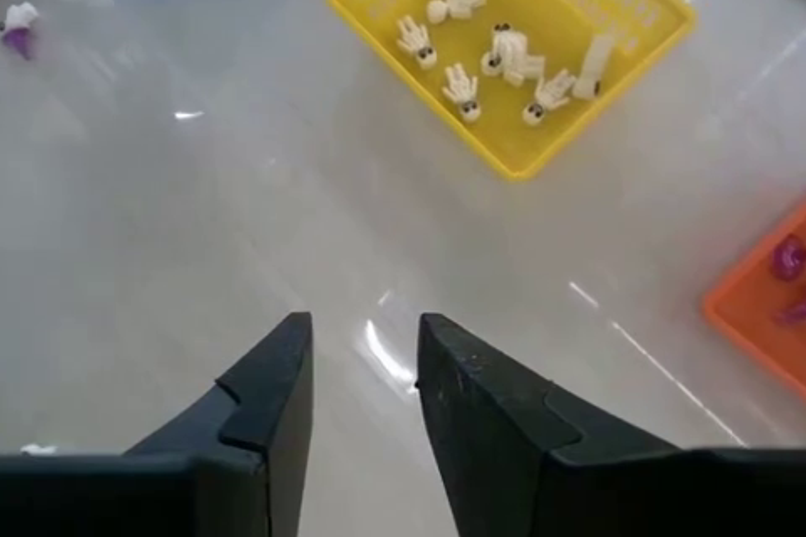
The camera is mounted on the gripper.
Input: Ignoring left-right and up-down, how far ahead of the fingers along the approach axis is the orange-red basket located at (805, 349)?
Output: 142 mm.
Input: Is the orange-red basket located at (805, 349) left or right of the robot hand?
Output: Right.
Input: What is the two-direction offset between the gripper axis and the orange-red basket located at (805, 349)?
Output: Right by 230 mm; down by 86 mm.
